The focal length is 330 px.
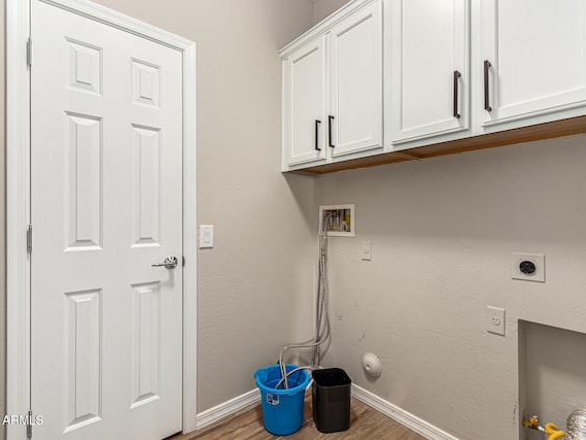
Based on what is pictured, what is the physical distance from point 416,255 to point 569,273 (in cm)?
64

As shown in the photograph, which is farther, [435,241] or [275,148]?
[275,148]

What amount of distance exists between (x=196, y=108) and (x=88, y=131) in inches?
21.1

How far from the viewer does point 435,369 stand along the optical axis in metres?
1.67

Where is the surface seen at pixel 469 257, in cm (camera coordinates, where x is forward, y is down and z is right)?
(154, 18, 84)

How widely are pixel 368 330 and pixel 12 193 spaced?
6.13 feet

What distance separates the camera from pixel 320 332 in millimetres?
2295

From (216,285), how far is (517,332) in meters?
1.48

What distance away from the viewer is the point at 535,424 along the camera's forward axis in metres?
1.35

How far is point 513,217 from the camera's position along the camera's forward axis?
1.39 meters

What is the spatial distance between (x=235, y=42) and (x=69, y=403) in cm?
199

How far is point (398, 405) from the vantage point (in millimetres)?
1838

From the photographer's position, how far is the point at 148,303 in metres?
1.64

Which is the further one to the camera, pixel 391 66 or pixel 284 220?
pixel 284 220

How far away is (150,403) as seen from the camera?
1.64 metres

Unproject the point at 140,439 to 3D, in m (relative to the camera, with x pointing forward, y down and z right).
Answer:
(1.61, 1.07, -0.74)

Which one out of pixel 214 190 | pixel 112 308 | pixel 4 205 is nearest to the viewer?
pixel 4 205

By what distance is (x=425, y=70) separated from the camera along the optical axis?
1.37 meters

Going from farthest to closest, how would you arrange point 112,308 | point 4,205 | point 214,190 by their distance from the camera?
point 214,190 → point 112,308 → point 4,205

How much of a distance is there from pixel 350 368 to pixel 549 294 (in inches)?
49.3

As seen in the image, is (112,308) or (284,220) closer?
(112,308)

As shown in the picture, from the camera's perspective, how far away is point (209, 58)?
1825 millimetres

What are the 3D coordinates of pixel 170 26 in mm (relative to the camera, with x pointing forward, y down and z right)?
(1688, -991, -626)
